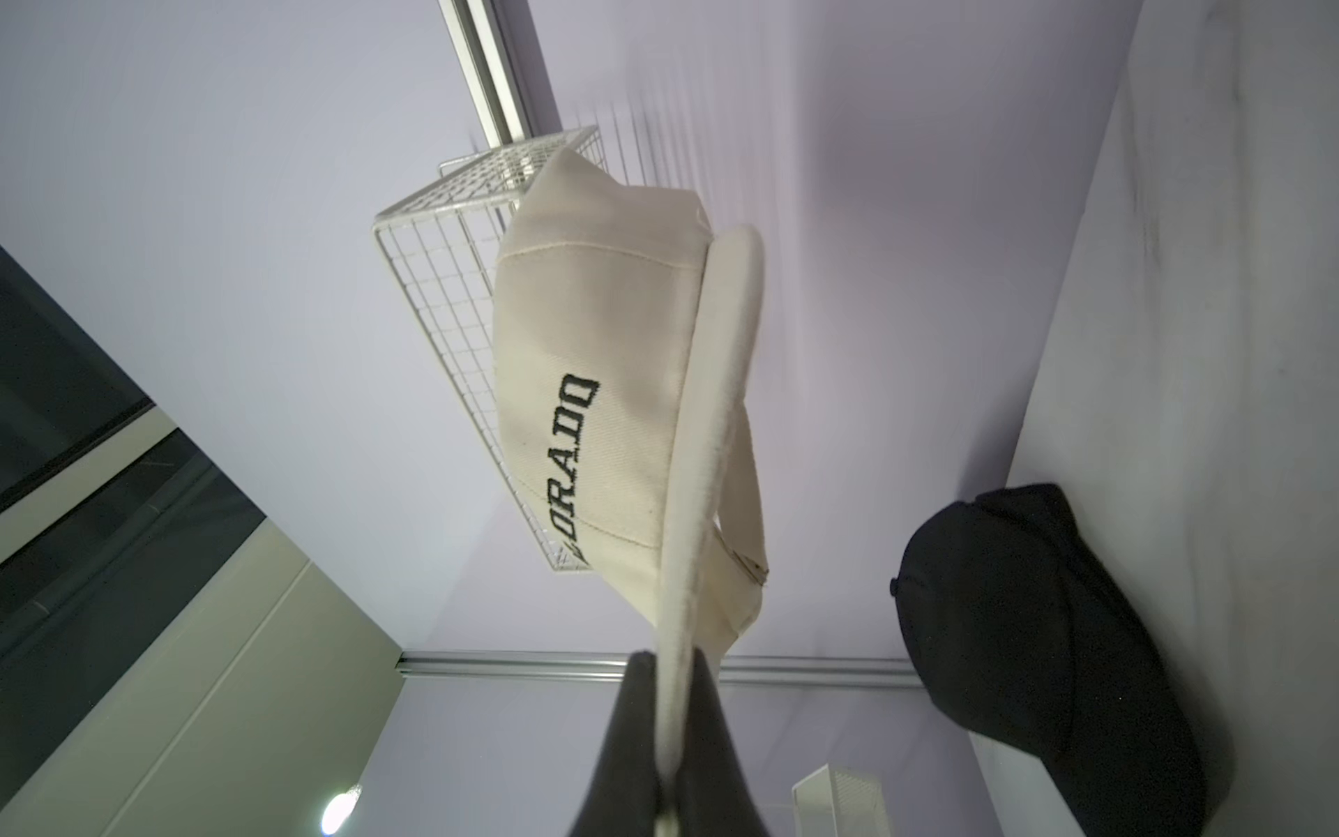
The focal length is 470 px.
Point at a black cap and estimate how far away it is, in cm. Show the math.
Position in the image: (1029, 646)
Edge pixels: (974, 730), (1143, 628)
Apparent span = sqrt((1143 - 974)^2 + (730 - 628)^2) = 197 px
Actual span ≈ 14.0 cm
Depth = focal length * actual span / apparent span = 470 * 14.0 / 197 = 33.4 cm
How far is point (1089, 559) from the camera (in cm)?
33.4
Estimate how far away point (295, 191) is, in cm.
38.8
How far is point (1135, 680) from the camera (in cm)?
27.5
